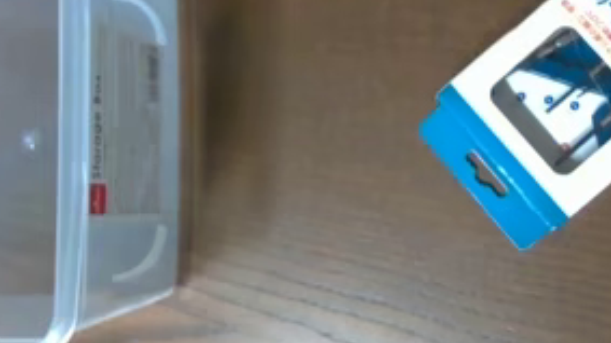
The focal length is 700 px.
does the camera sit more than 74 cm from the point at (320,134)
Nope
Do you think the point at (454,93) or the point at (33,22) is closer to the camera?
point at (454,93)
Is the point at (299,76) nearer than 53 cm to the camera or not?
Yep
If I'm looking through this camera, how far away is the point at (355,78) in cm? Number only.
33.1
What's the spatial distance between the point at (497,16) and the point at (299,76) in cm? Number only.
9.8
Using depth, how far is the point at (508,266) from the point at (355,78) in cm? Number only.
11.2
